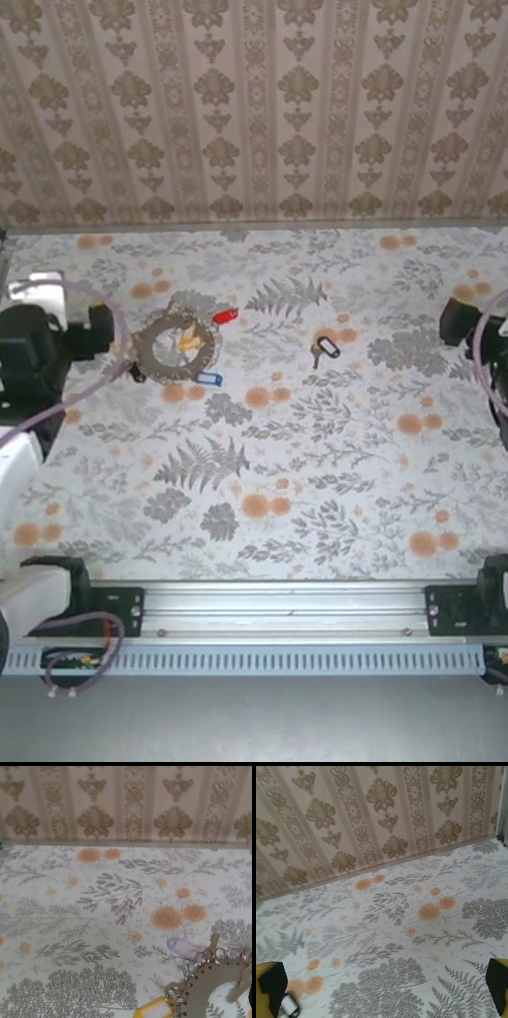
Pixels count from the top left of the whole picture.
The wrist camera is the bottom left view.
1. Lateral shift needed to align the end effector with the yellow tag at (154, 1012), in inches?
right 1.9
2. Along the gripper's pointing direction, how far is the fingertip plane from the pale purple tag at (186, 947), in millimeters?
214
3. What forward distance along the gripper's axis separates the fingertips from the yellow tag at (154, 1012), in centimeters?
14.3
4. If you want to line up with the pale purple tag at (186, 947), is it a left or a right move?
right
